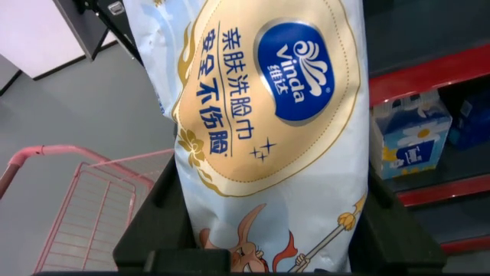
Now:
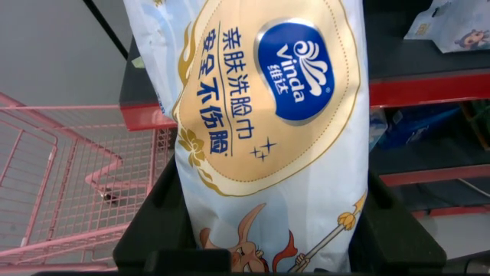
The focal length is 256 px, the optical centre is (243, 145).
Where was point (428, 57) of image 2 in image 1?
[467, 28]
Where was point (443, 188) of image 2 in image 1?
out of view
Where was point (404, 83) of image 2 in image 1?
[443, 60]
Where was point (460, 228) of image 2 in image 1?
out of view
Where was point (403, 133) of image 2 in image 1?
[479, 126]
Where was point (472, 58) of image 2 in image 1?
out of view
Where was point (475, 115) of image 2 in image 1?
out of view
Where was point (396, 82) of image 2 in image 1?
[432, 61]
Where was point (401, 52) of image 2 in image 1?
[433, 32]
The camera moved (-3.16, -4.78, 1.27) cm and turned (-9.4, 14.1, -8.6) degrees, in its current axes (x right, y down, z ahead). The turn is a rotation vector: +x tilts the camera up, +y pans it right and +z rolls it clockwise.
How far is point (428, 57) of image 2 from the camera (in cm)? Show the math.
In image 1: (467, 28)
Lens distortion: small
With the camera's turn undone = (467, 28) rotated by (9.4, -14.1, 8.6) degrees = (401, 27)
Parallax in y = 27 − 57 = -30 px
Pixels from centre = 27 − 145 = -118 px
Depth = (focal length × move down − pixels from centre × move ahead) / parallax = (256 × (-4.78) − (-118) × 1.27) / (-30) = (-1223.68 − (-149.86)) / (-30) = -1073.82 / (-30) = 35.8 cm
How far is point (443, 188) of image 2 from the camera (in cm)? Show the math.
In image 1: out of view, so can't triangulate
Depth ≈ 106.3 cm
